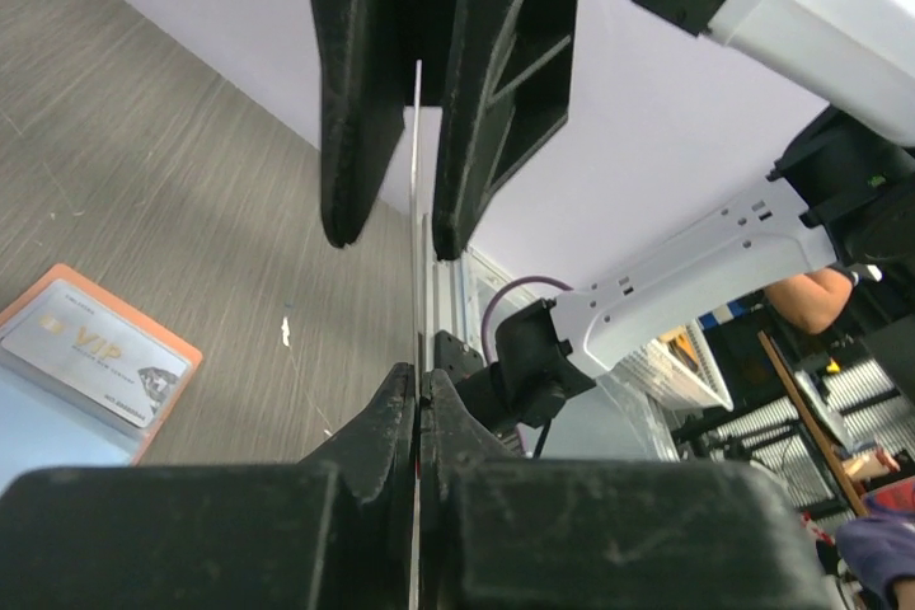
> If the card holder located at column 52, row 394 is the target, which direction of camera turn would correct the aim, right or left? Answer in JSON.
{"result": "left"}
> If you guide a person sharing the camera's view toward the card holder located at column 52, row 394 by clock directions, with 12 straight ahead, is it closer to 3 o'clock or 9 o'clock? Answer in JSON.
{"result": "9 o'clock"}
